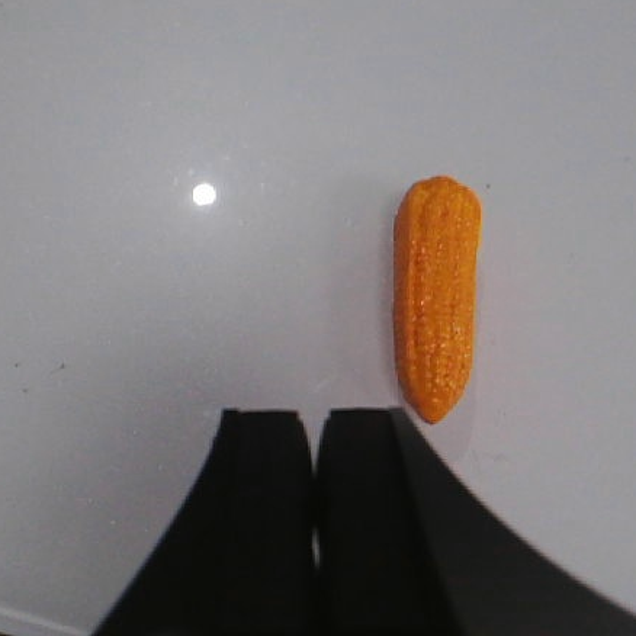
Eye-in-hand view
Check the length of the corn. In centimeters, please.
13.2
Looking at the corn, how wide is it (centimeters)?
4.1
What depth does the camera see the corn at (centimeters)?
38.0
